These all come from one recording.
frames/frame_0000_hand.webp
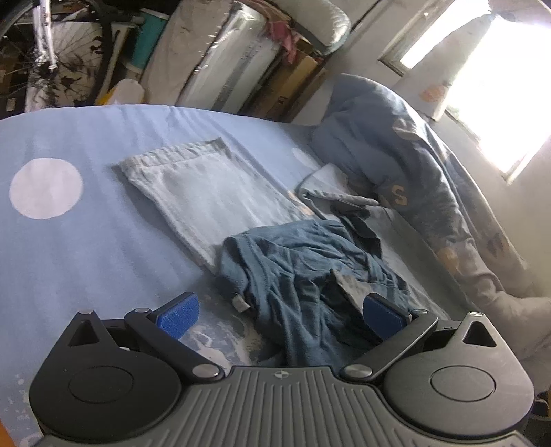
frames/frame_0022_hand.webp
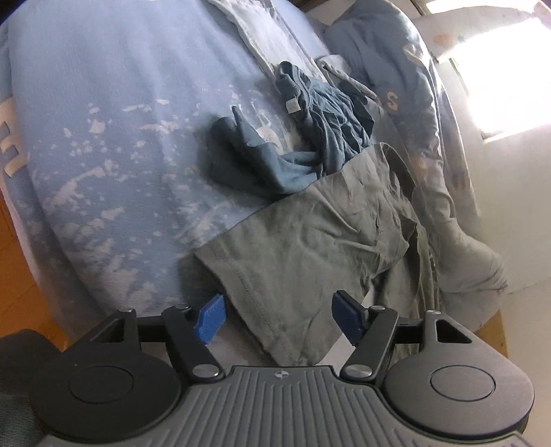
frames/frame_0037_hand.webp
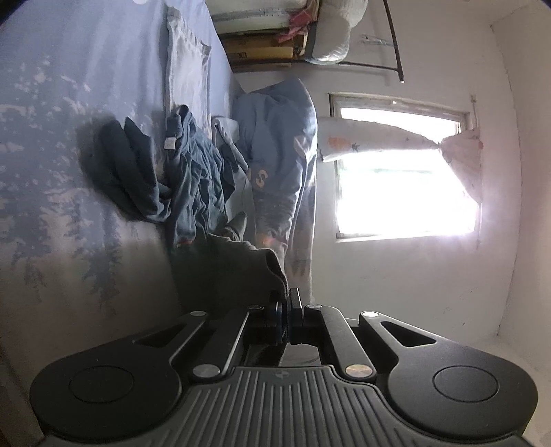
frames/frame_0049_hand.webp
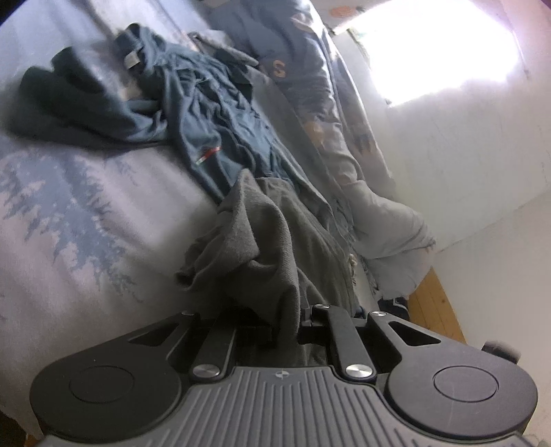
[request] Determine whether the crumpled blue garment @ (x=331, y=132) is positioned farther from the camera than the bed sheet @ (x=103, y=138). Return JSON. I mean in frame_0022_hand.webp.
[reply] {"value": true}
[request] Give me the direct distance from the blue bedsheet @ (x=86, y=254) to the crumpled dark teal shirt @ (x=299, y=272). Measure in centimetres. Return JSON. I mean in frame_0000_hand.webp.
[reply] {"value_cm": 23.5}
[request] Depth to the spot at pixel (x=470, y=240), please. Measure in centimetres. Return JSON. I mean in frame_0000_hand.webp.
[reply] {"value_cm": 60.0}
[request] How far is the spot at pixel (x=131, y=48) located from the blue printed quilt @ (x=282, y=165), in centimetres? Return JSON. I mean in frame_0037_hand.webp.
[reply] {"value_cm": 71.4}
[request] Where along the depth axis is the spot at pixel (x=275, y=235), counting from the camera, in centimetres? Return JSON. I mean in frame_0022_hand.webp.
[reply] {"value_cm": 19.8}
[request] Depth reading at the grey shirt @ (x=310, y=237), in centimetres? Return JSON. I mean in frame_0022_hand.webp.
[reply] {"value_cm": 23.0}
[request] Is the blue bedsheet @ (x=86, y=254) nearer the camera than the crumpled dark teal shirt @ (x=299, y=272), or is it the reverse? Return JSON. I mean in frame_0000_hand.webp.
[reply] {"value": "blue bedsheet"}
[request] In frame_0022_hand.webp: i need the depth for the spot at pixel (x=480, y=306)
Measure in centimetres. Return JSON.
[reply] {"value_cm": 92.4}
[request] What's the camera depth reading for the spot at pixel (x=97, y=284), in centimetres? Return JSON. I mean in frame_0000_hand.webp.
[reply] {"value_cm": 16.7}
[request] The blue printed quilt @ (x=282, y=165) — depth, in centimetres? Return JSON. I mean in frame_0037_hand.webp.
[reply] {"value_cm": 87.3}
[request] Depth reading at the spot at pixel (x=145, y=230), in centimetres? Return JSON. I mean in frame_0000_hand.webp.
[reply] {"value_cm": 22.9}
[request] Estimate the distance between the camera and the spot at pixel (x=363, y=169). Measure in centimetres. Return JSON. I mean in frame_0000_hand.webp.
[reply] {"value_cm": 67.2}
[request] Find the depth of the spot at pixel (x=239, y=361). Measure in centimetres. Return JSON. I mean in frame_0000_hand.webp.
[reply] {"value_cm": 20.2}
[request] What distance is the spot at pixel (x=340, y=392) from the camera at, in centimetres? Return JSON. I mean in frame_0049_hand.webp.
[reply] {"value_cm": 5.1}
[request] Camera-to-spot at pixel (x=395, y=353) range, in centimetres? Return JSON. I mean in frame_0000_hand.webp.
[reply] {"value_cm": 6.6}
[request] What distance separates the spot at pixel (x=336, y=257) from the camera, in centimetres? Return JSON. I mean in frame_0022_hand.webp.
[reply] {"value_cm": 25.7}
